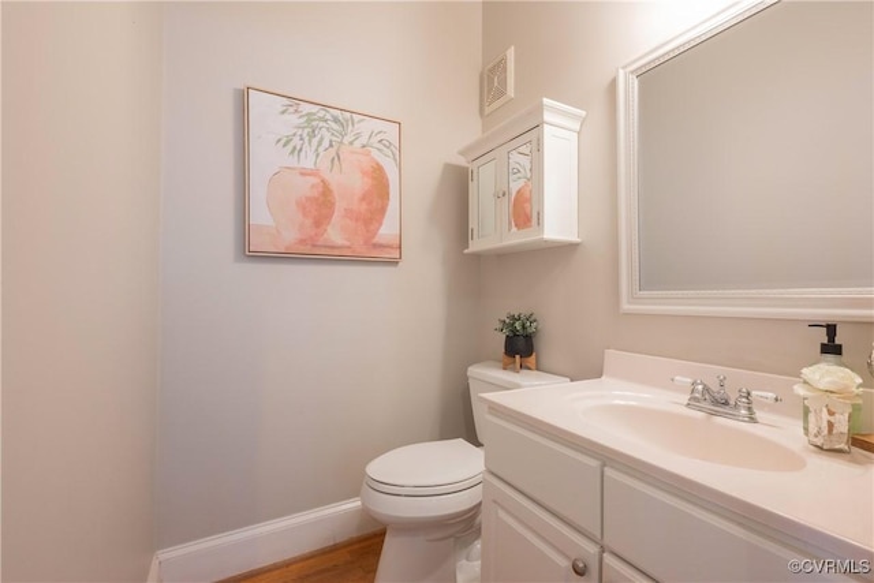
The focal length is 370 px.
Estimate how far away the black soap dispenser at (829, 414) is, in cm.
72.2
